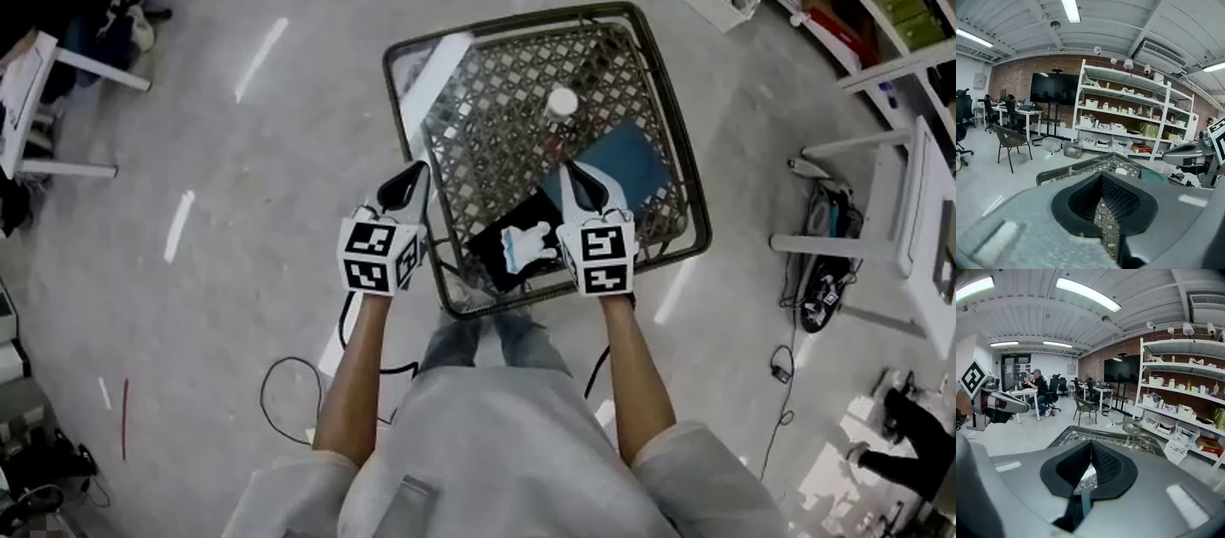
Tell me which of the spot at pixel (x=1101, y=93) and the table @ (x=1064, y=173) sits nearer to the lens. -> the table @ (x=1064, y=173)
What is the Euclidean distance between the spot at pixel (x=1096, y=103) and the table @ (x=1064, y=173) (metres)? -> about 1.49m
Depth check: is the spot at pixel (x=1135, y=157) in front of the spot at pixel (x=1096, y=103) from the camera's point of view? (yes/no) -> no
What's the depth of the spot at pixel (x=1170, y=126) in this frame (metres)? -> about 2.14m
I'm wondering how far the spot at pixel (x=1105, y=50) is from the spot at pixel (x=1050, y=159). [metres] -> about 3.12m
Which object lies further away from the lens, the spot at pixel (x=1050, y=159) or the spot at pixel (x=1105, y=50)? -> the spot at pixel (x=1105, y=50)
